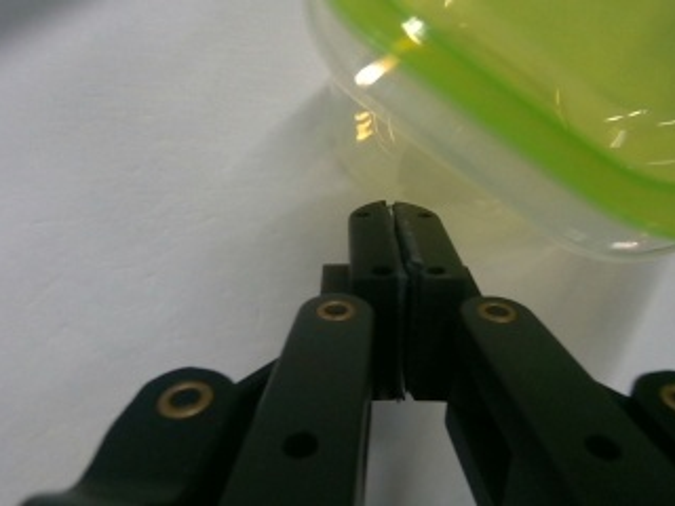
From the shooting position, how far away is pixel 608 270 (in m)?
0.125

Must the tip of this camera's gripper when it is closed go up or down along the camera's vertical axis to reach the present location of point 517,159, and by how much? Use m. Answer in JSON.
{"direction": "up", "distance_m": 0.031}

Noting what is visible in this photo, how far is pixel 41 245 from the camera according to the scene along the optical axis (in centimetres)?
10.1

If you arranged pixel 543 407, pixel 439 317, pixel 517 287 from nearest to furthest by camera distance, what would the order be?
pixel 543 407
pixel 439 317
pixel 517 287

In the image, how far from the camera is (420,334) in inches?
3.09

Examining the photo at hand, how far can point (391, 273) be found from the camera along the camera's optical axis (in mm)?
82

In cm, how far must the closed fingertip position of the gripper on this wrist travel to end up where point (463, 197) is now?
2.6

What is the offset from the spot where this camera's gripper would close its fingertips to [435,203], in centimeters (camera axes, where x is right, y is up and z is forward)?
(0.9, 1.9, 0.1)

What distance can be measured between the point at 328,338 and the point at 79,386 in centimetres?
5.8

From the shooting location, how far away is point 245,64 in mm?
126

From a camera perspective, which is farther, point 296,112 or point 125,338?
point 296,112

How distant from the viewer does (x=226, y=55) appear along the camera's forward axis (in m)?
0.125

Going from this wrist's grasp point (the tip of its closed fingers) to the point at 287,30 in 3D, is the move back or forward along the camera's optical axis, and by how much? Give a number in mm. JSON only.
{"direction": "forward", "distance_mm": 19}

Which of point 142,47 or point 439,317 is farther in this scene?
point 142,47

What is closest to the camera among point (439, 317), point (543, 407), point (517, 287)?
point (543, 407)

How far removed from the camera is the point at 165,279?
0.104m

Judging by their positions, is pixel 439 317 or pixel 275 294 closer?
pixel 439 317

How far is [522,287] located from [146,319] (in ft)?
0.302

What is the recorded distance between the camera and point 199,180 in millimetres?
113

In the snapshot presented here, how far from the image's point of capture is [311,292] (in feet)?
0.357

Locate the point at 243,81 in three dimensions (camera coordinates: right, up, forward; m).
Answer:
(-0.025, 0.046, 0.124)

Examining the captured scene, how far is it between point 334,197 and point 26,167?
0.071 metres

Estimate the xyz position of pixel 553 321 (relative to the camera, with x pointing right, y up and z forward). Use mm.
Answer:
(57, -18, 117)

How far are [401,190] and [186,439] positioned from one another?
0.259ft

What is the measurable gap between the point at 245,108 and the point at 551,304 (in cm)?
9.6

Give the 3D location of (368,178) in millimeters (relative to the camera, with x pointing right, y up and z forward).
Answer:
(8, 20, 121)

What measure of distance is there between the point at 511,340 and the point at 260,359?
0.056 m
